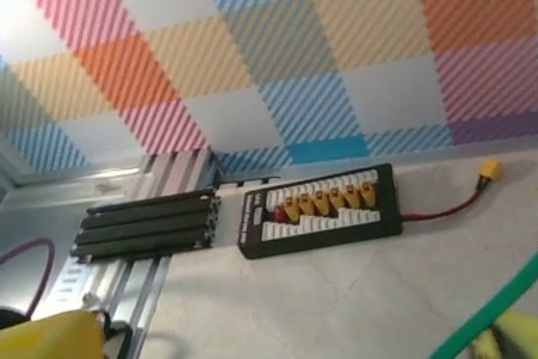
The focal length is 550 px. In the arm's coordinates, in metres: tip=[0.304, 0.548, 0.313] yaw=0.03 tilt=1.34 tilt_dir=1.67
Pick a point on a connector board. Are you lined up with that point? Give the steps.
Connector board: at (318, 208)
Where the gripper would land, going straight down: below the picture
Gap right in the picture ~ -0.052 m
Gap up in the picture ~ 0.275 m
Picture right, in the arm's axes = (cos(yaw), sin(yaw)) = (cos(0.03), sin(0.03)) = (1.000, 0.030)
Picture up, in the arm's axes = (-sin(yaw), cos(yaw)) = (-0.030, 1.000)
Move = gap right * picture right + gap up * picture up = -0.052 * (1.000, 0.030) + 0.275 * (-0.030, 1.000) = (-0.060, 0.273) m
Target = tip + move = (0.304, 0.548) + (-0.060, 0.273) = (0.244, 0.821) m
Length of the move = sqrt((-0.060)**2 + 0.273**2) = 0.280 m
Lined up (within 0.02 m)? 0.280 >= 0.02, so no
